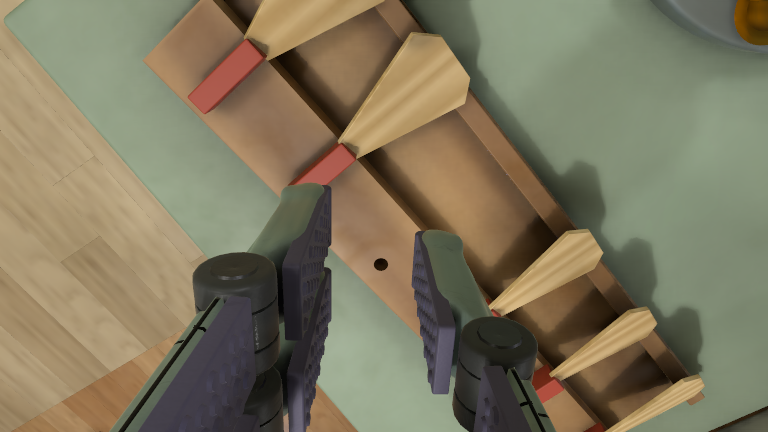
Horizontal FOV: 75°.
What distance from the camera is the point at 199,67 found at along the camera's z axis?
10.19 inches

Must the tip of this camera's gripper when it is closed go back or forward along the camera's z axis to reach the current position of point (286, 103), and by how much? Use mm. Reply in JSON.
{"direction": "forward", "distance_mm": 135}

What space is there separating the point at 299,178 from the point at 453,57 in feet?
0.334

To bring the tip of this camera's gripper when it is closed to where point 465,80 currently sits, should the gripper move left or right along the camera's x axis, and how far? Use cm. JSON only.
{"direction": "right", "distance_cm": 4.6}

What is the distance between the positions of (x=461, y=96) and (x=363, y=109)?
56 mm

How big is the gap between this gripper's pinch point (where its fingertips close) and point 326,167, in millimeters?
142

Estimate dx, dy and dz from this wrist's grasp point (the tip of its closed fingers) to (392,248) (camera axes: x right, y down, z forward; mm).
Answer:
(8, 1, 169)

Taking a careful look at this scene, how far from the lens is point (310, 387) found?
11.4 cm

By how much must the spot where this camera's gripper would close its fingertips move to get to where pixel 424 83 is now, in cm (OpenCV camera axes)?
(2.4, -8.7, 12.3)

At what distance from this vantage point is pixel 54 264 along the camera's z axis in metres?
1.175

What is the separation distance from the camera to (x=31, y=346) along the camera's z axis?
1262 millimetres

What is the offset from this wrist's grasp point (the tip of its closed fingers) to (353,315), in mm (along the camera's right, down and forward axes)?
(-18, 51, 219)

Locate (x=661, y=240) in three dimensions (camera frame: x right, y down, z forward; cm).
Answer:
(18.6, 1.6, 33.3)

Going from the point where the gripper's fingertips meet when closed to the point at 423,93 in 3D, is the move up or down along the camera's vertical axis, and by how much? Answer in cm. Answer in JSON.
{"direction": "up", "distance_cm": 8.3}

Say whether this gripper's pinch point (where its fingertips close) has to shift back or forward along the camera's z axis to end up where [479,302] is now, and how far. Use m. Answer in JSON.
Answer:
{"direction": "back", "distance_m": 0.021}

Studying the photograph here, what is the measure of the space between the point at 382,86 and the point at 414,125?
0.034 metres

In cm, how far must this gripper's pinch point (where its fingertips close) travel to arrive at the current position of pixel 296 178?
15.8

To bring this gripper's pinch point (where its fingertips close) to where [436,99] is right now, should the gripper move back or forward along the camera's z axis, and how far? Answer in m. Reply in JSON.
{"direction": "forward", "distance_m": 0.133}

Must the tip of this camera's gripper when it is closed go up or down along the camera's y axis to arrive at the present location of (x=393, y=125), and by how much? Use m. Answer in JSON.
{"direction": "up", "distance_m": 0.067}

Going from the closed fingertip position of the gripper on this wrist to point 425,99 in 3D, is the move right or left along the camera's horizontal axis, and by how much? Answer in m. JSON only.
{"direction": "right", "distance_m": 0.025}
